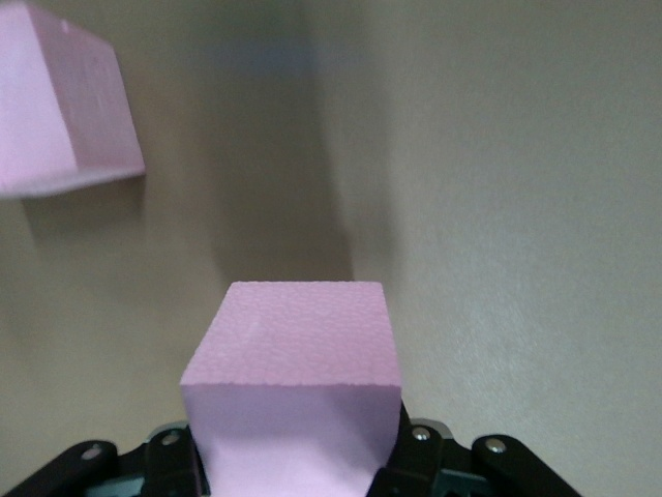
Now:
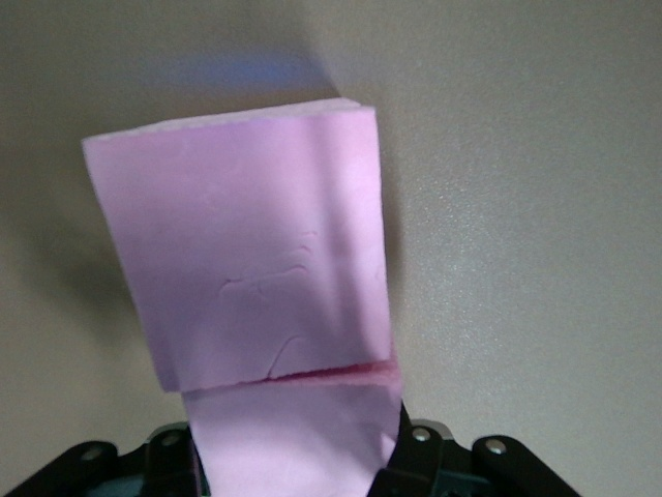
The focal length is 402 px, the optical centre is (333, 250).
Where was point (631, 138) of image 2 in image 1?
[320, 42]
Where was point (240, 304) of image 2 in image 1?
out of view
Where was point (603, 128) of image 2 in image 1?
[298, 36]
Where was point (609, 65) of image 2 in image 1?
out of view
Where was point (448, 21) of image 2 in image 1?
out of view
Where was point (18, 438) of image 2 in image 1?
out of view
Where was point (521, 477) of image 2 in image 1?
on the gripper
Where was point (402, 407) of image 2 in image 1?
on the gripper
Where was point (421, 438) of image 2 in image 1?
on the gripper
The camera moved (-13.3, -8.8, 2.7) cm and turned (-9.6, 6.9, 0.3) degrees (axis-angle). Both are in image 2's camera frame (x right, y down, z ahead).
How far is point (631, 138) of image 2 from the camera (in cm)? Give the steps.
In image 1: (320, 42)
Lens distortion: small
With the camera's turn undone = (320, 42) rotated by (9.6, -6.9, -0.3) degrees = (265, -56)
Shift in x = 265 - 631 = -366 px
Pixels from centre = 265 - 333 = -68 px
Depth = (focal length * move right - pixels from centre * move ahead) / shift = (402 * (-13.3) - (-68) * 2.7) / (-366) = (-5346.6 - (-183.6)) / (-366) = -5163 / (-366) = 14.1 cm
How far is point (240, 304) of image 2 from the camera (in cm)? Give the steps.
In image 1: out of view, so can't triangulate
Estimated depth ~ 9.6 cm
